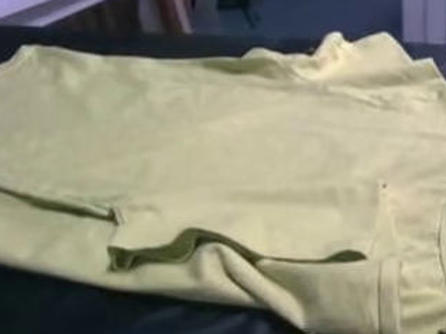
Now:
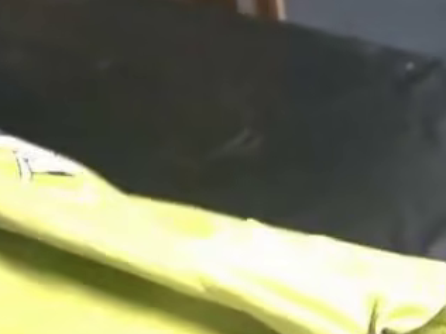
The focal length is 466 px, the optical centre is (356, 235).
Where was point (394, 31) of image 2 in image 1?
hidden
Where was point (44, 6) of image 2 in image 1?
out of view
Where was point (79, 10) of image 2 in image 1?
out of view
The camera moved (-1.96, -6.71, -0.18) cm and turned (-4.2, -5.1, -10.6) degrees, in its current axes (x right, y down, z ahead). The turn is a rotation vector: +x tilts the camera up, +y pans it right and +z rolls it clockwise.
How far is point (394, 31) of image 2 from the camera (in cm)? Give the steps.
Match in image 1: hidden, so can't triangulate
Depth ≈ 256.5 cm
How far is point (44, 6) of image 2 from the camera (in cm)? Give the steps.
Match in image 1: out of view, so can't triangulate
Depth ≈ 64.2 cm
